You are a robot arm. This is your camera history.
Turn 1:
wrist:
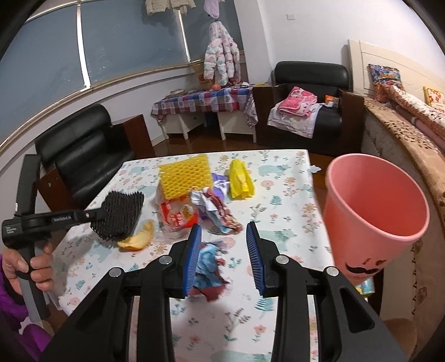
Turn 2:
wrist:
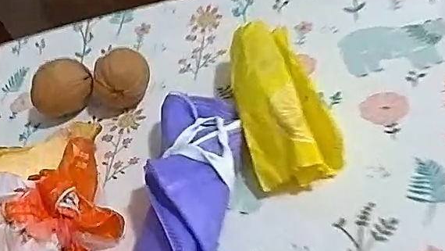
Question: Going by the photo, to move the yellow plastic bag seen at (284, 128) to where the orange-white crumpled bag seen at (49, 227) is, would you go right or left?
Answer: Left.

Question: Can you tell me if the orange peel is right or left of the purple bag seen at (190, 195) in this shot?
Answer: Left.

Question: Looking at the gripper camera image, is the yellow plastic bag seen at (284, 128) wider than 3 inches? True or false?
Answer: False.

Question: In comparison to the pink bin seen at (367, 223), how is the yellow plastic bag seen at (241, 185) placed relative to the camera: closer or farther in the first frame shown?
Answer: Farther.

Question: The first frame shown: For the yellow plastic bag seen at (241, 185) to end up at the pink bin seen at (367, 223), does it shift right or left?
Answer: Right.

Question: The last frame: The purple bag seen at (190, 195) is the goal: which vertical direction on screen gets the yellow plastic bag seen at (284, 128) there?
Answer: Down.

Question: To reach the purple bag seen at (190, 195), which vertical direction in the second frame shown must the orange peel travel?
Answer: Down.

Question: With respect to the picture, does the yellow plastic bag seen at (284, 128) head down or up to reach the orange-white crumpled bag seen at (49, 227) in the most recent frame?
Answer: Down.

